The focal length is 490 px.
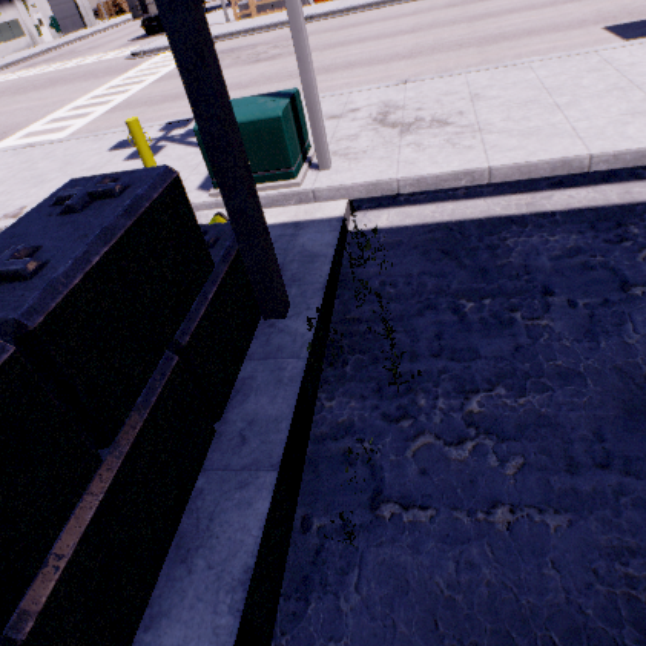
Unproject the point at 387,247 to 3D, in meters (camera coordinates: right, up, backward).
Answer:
(0.88, 1.01, -6.64)

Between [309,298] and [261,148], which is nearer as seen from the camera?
[309,298]

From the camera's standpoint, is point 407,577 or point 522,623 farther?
point 407,577

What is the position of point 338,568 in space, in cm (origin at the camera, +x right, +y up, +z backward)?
(12, -185, -370)

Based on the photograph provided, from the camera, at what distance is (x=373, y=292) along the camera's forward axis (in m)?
6.00

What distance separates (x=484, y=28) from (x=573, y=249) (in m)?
12.3

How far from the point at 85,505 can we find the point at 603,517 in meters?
3.49

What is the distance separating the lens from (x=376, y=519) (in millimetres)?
3915

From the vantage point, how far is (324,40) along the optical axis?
18879 mm

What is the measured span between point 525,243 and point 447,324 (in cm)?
171

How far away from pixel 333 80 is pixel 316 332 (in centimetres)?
1076

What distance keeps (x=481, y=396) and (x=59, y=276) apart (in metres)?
3.60

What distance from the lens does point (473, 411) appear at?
4464 millimetres

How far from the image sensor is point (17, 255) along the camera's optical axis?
282 centimetres

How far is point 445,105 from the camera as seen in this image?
29.8 feet

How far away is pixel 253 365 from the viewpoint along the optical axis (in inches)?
187

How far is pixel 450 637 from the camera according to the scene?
10.6ft

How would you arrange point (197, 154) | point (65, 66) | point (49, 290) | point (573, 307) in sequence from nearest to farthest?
point (49, 290)
point (573, 307)
point (197, 154)
point (65, 66)

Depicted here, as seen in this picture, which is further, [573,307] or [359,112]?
[359,112]

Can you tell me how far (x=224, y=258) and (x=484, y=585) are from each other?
3.37 metres

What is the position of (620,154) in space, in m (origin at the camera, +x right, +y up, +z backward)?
(3.84, 2.17, -6.32)

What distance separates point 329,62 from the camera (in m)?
15.5

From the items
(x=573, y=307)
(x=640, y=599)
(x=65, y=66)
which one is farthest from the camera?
(x=65, y=66)
